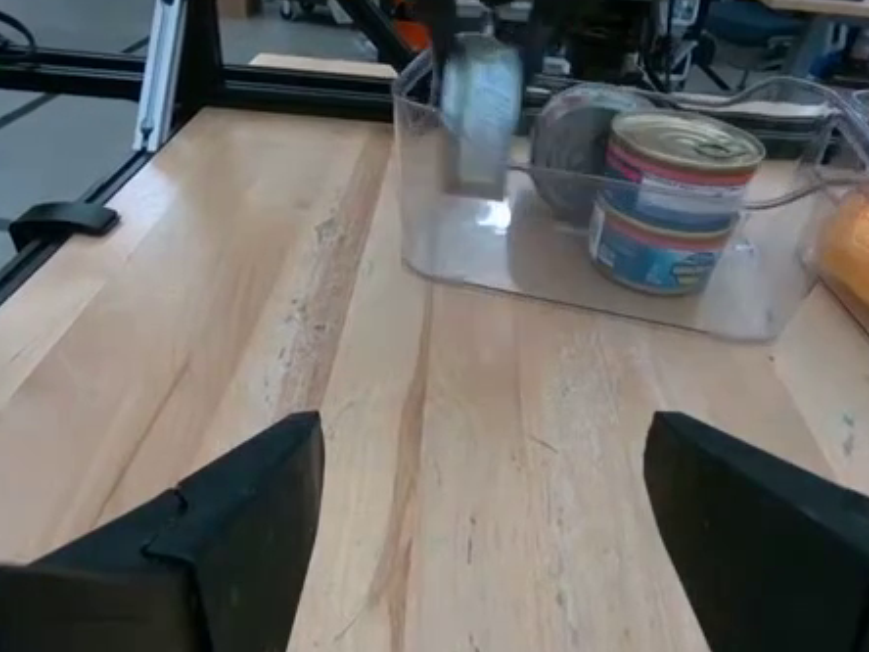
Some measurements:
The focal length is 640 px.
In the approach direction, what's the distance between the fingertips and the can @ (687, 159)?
26.9 centimetres

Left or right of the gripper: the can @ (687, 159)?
right

